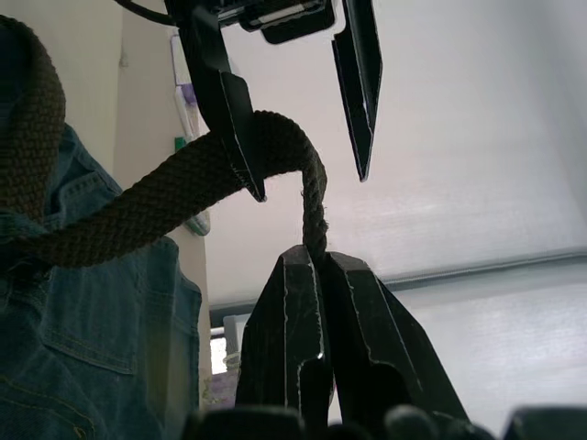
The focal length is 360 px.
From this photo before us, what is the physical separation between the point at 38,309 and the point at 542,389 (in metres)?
1.023

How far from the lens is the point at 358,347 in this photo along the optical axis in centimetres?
6.1

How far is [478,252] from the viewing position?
926 mm

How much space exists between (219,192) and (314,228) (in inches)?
2.16

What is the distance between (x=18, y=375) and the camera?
173 millimetres

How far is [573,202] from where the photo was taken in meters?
1.010

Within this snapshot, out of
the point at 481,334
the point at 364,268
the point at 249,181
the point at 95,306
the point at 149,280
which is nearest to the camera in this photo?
the point at 364,268

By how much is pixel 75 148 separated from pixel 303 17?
0.197 m

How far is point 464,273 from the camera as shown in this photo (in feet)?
2.989

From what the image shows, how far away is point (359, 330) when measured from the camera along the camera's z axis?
0.063m

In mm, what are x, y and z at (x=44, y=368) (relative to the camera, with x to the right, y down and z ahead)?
(-133, 79, 191)

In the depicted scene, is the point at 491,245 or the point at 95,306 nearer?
the point at 95,306

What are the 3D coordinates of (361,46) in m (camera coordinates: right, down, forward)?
(0.025, -0.064, 0.130)

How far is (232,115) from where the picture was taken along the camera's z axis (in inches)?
5.02

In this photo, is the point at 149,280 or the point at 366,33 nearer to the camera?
the point at 366,33

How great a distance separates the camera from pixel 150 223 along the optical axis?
0.430 ft

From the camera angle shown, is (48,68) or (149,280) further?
(149,280)

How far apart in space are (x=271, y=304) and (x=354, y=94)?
89 mm

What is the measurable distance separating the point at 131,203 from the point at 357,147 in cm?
8.4

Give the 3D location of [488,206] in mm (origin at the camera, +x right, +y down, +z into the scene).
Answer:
(535, -40, 976)

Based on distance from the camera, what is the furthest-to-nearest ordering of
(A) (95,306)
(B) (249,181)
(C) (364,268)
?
(A) (95,306) > (B) (249,181) > (C) (364,268)

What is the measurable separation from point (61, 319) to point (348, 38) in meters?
0.221

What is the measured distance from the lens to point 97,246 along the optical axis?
133 mm
